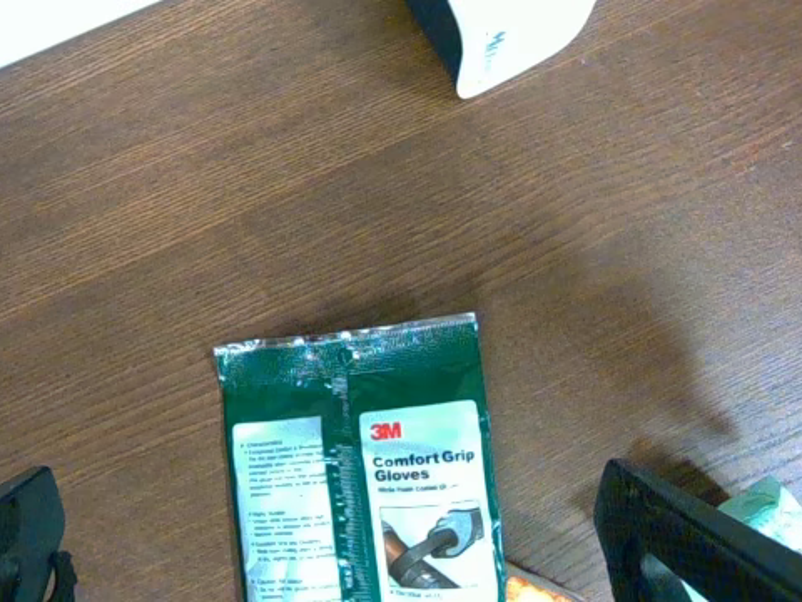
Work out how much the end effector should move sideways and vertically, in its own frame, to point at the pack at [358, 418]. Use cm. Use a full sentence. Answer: To line the gripper up with the pack at [358, 418] in its own frame, it should move 1.4 cm right and 10.2 cm down.
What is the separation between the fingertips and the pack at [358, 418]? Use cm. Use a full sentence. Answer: From the end effector fingertips to the pack at [358, 418] it is 18.2 cm.
